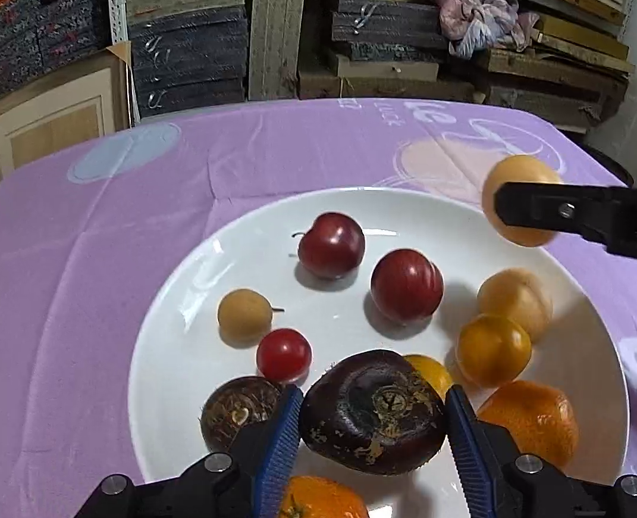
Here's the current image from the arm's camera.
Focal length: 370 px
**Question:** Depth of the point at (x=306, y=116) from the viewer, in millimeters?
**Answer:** 466 millimeters

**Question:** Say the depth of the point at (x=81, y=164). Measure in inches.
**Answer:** 16.3 inches

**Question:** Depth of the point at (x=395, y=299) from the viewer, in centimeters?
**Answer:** 18.6 centimeters

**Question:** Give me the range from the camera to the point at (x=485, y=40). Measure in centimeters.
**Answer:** 94.1 centimeters

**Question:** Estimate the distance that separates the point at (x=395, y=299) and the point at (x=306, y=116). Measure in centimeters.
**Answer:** 35.6 centimeters

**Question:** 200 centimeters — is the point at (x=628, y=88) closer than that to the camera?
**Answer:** yes

